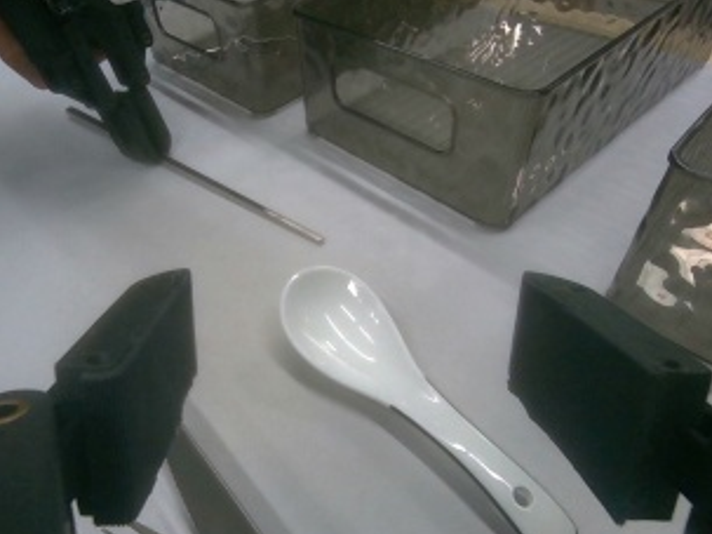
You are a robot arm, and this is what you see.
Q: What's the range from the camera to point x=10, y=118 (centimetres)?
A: 35.8 centimetres from the camera.
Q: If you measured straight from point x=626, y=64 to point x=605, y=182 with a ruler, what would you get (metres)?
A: 0.061 metres
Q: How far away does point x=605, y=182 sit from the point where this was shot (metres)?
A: It's 0.295 metres away.
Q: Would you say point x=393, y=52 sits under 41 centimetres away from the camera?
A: Yes
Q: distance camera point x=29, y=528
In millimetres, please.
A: Somewhere near 44 millimetres.
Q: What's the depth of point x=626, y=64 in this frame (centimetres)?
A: Estimated at 26.4 centimetres.
